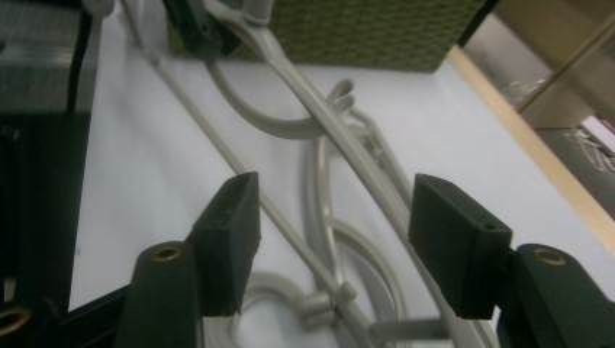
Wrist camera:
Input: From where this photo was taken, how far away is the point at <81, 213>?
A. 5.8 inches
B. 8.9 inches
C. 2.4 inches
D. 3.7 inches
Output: B. 8.9 inches
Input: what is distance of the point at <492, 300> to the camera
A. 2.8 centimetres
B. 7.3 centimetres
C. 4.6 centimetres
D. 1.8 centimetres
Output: B. 7.3 centimetres
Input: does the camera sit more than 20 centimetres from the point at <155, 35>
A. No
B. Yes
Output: B. Yes
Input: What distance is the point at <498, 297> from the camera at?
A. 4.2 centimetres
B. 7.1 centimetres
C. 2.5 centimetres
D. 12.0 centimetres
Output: B. 7.1 centimetres
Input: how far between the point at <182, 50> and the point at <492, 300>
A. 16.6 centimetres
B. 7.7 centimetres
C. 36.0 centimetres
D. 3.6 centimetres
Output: C. 36.0 centimetres
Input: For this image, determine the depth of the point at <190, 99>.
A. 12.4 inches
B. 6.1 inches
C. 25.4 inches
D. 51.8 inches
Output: A. 12.4 inches
